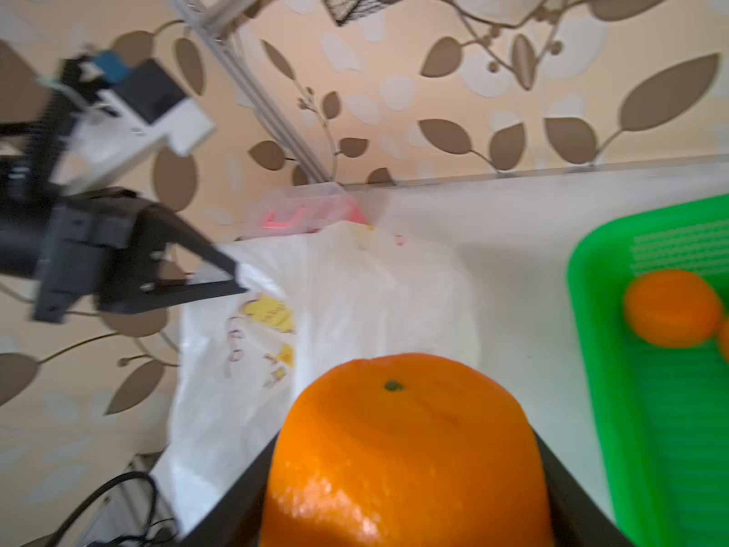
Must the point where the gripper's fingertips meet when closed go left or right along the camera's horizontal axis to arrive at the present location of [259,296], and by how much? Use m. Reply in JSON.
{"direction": "left", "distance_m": 0.100}

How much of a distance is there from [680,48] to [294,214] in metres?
0.641

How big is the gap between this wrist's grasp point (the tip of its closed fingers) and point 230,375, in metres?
0.225

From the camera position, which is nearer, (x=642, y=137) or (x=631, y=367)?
(x=631, y=367)

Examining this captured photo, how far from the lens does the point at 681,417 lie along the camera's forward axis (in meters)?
0.253

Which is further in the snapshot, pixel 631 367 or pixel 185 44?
pixel 185 44

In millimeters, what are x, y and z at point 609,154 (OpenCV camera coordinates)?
(394, -178, 446)

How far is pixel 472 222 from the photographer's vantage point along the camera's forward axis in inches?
20.73

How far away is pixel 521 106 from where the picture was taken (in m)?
0.453

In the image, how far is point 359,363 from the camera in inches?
3.48

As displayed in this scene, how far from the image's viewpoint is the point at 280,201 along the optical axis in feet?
2.374

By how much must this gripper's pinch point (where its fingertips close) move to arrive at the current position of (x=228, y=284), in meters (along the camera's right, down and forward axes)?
(-0.120, -0.041, 0.168)

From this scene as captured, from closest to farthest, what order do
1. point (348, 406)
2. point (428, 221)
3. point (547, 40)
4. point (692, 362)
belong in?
point (348, 406), point (692, 362), point (547, 40), point (428, 221)

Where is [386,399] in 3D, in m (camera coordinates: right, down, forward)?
(0.006, 0.028, 0.074)

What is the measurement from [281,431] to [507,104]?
54.0 cm

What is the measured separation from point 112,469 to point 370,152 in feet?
2.650

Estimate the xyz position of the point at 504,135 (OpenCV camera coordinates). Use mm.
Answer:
(243, -222, 501)

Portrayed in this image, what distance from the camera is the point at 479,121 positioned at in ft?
1.652

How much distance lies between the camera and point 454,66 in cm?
45.5

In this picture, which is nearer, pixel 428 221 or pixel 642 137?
pixel 642 137

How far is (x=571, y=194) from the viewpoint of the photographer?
17.53 inches

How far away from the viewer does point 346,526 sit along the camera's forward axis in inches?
2.28

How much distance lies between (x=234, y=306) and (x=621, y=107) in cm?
55.2

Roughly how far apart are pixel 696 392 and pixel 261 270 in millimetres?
409

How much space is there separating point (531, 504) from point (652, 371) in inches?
13.63

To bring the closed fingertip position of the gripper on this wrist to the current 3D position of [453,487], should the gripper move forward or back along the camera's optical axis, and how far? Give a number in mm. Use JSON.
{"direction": "back", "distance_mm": 38}

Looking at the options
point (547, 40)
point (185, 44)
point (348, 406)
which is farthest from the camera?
point (185, 44)
